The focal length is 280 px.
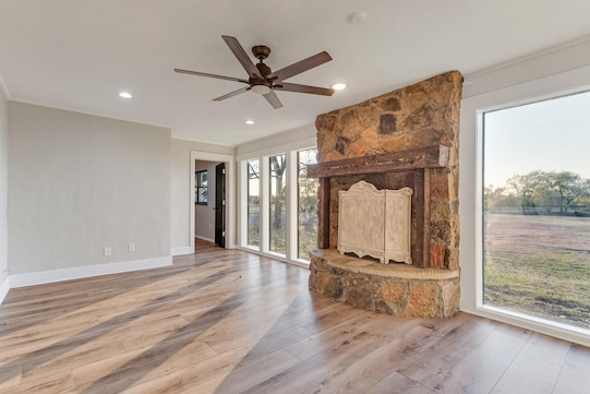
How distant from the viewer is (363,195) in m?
3.68

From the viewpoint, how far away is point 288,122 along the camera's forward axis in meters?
4.93

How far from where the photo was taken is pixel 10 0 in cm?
185

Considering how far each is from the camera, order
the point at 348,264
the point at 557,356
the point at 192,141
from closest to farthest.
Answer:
the point at 557,356 < the point at 348,264 < the point at 192,141

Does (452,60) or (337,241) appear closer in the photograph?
(452,60)

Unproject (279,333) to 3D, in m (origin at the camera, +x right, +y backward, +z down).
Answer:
(-0.15, -2.57, 1.26)

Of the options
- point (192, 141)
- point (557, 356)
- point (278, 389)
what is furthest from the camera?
point (192, 141)

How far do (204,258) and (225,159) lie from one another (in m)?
2.41

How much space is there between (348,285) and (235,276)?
189cm

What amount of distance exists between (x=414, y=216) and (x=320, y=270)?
52.7 inches

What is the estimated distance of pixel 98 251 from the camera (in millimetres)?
4322

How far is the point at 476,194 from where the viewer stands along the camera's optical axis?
3.09 metres

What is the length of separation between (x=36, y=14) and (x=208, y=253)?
16.1 feet

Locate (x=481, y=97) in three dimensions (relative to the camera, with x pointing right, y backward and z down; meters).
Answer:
(1.92, -3.06, -1.03)

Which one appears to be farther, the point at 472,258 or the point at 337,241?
the point at 337,241

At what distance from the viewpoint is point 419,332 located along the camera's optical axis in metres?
2.67

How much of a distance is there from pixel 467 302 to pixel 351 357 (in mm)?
1683

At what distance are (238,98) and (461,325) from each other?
3.59 m

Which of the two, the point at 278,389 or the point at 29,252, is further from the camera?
the point at 29,252

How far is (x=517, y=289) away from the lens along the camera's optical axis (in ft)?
9.71

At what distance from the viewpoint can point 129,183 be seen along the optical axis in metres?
4.64

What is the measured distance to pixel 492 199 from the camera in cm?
311

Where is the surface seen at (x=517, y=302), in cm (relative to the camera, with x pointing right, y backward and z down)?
(222, -295, 107)
